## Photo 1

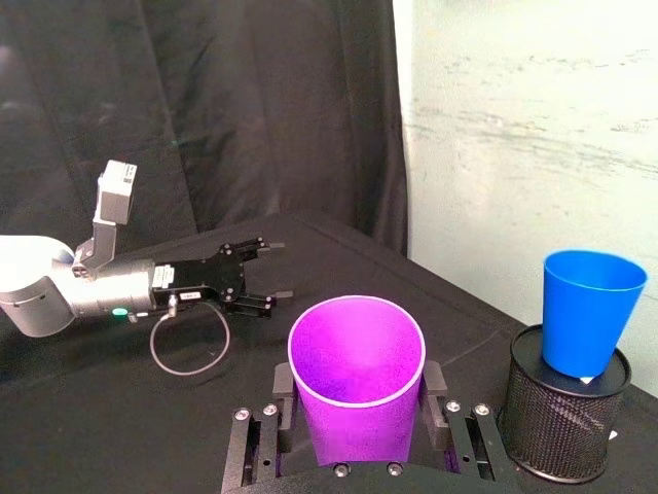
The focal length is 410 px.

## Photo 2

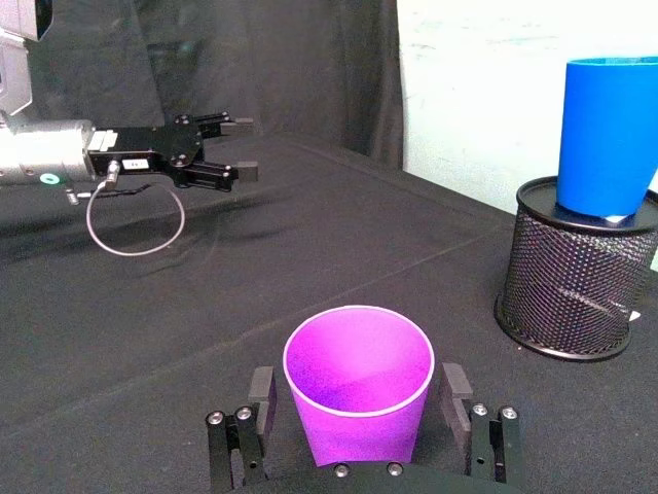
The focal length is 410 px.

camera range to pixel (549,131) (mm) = 669
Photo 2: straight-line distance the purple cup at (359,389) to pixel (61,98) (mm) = 743
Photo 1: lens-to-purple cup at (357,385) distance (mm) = 181
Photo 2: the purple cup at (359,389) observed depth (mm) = 180
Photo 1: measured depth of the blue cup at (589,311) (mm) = 269
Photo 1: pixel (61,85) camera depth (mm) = 668
